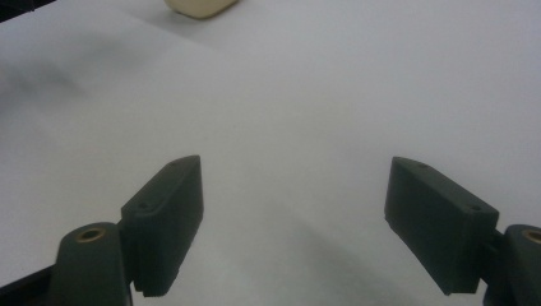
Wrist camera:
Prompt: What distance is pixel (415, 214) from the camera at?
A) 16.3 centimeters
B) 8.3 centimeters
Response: B) 8.3 centimeters

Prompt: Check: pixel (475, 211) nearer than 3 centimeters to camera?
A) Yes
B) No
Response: B) No

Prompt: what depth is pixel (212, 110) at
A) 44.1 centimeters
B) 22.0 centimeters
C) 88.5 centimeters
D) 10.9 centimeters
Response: B) 22.0 centimeters

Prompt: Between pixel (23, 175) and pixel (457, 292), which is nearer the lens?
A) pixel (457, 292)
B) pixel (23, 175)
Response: A) pixel (457, 292)

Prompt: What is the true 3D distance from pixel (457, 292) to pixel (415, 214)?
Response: 2.2 centimeters

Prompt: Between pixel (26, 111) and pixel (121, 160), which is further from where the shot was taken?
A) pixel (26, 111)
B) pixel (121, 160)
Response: A) pixel (26, 111)

